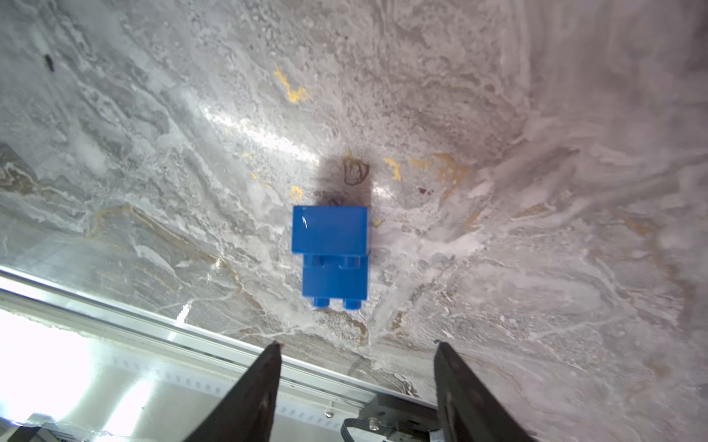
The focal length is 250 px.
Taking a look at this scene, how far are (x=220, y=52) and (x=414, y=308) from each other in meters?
0.170

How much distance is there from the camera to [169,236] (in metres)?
0.159

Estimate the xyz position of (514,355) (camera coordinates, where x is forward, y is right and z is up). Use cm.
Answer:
(19.0, 12.3, -10.0)

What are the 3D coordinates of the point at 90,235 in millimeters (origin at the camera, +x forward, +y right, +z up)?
(167, -177, -12)

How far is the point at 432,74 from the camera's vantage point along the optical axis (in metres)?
0.096

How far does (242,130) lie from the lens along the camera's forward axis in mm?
116

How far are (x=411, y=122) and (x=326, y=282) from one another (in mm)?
77

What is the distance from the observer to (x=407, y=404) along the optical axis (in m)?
0.253

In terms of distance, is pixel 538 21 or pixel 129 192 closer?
pixel 538 21

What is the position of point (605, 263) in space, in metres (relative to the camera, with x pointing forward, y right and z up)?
(0.136, 0.138, -0.025)

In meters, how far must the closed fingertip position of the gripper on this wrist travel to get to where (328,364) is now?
0.154

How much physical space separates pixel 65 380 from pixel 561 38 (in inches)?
21.48

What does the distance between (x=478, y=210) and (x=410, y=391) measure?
198 millimetres

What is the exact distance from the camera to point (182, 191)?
0.139 meters

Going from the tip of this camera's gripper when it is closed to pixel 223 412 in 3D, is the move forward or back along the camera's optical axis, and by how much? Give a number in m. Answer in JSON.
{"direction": "back", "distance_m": 0.029}

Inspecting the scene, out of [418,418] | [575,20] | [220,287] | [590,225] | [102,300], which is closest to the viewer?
[575,20]

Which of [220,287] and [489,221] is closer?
[489,221]

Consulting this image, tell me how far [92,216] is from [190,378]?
7.81 inches

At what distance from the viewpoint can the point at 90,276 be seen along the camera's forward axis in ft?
0.630

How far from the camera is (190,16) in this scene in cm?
9.4

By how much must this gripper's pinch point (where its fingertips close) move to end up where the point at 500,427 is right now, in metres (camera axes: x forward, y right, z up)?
(-0.035, 0.035, 0.003)

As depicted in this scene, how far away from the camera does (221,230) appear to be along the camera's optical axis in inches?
5.97

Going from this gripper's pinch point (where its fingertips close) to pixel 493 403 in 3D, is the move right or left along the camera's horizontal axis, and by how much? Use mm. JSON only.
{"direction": "right", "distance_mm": 37}

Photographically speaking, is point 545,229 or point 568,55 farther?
point 545,229

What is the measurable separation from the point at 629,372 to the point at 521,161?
0.664 feet

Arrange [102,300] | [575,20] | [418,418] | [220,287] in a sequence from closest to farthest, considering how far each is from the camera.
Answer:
[575,20], [220,287], [102,300], [418,418]

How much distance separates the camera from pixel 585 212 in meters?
0.121
